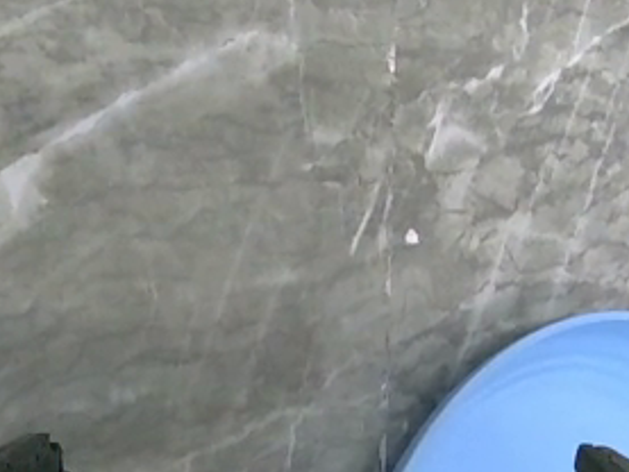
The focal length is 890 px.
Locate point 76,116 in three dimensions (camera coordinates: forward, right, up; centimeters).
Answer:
(24.3, -6.2, 3.1)

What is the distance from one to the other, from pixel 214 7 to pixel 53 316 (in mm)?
98

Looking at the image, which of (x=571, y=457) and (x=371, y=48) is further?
(x=571, y=457)

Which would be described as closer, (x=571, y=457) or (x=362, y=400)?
(x=362, y=400)

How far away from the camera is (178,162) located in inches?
10.04

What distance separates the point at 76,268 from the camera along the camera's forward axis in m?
0.240

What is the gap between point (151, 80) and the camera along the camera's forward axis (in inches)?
9.94

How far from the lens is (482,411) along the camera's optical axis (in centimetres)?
29.2

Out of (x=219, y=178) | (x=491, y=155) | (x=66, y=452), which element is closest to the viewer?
(x=66, y=452)

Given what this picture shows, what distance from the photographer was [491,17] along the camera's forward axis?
30.9 cm

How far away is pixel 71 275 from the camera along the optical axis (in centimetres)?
23.9

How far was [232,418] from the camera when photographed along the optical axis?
0.259 meters

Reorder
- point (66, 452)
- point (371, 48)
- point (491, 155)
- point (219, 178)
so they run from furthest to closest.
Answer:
point (491, 155) → point (371, 48) → point (219, 178) → point (66, 452)

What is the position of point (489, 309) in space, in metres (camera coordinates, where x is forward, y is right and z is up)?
(0.304, 0.060, -0.026)

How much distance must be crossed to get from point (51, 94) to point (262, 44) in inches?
2.50

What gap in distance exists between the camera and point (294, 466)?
0.267 meters

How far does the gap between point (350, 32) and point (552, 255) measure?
4.23 inches

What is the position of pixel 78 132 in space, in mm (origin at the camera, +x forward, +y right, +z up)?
(243, -62, 27)

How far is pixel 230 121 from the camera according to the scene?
0.263 m

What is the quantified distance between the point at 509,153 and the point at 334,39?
0.075 meters

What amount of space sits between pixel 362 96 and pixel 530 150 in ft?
0.229

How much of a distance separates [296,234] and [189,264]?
0.115ft

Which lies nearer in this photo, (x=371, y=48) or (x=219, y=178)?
(x=219, y=178)
